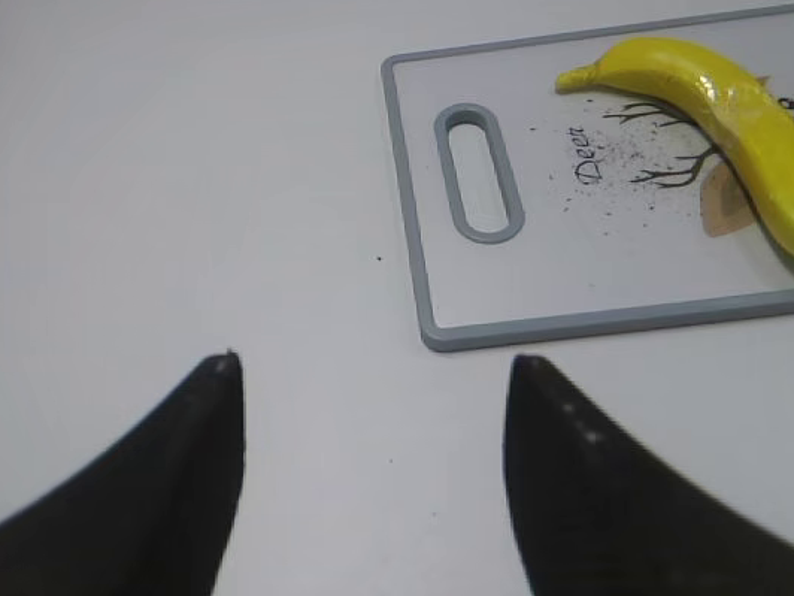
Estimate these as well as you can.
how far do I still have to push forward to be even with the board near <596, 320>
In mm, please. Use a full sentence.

The board near <596, 320> lies ahead of the gripper tips, along the gripper axis, by 228 mm.

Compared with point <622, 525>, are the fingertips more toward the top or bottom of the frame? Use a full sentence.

The fingertips are nearer the top of the frame than point <622, 525>.

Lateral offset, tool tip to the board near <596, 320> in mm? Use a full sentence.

The side offset from the fingertips to the board near <596, 320> works out to 115 mm right.

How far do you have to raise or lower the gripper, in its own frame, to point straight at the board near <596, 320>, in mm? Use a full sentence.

The gripper's vertical error to the board near <596, 320>, expressed in its own frame, is 107 mm down.

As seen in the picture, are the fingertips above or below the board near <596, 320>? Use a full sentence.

In the picture, the fingertips are below the board near <596, 320>.

